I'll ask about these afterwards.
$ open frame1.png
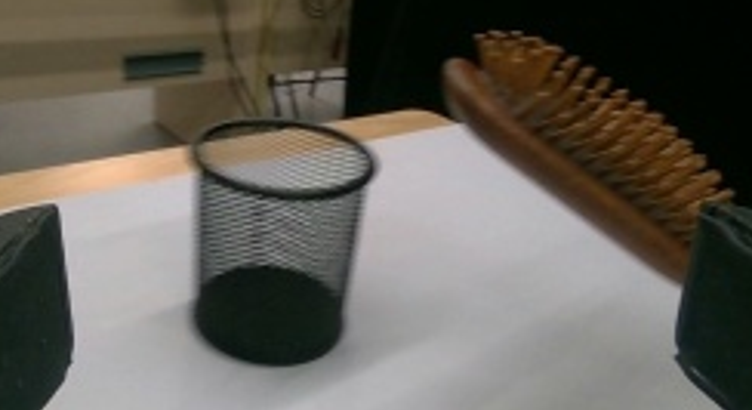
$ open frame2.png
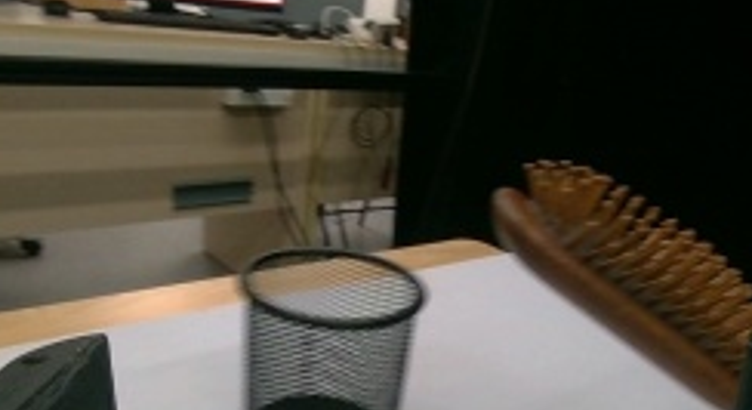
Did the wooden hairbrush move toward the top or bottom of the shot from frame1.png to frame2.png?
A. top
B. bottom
B
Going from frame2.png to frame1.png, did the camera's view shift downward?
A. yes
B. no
A
